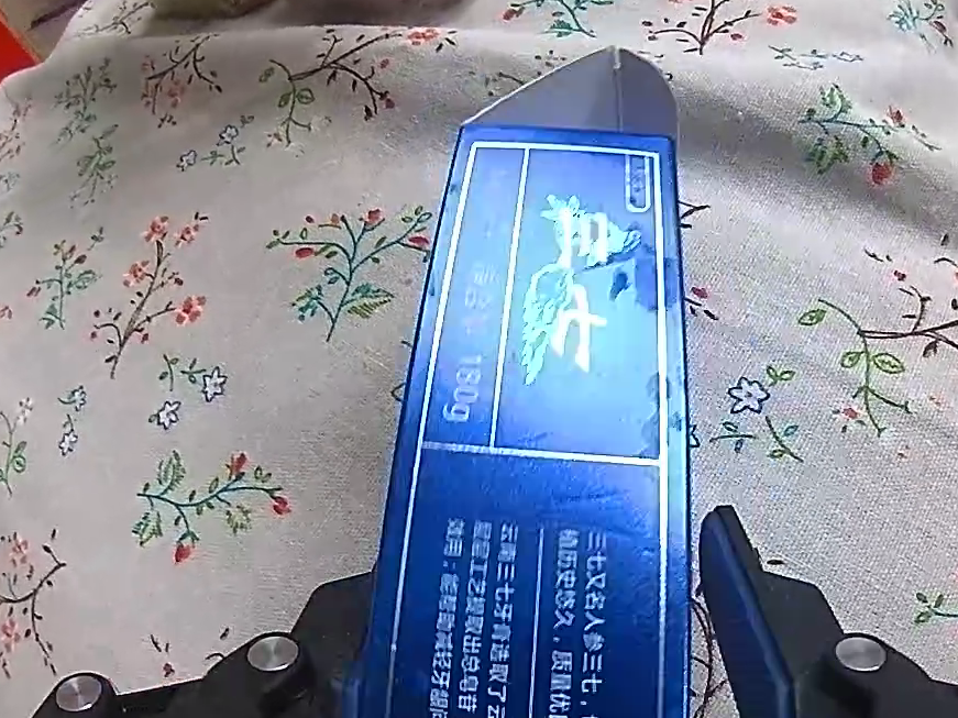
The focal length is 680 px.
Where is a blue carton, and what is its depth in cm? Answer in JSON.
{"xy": [525, 655], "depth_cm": 8.3}
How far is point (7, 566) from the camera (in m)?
0.157
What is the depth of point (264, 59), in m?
0.210
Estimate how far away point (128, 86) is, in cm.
23.1
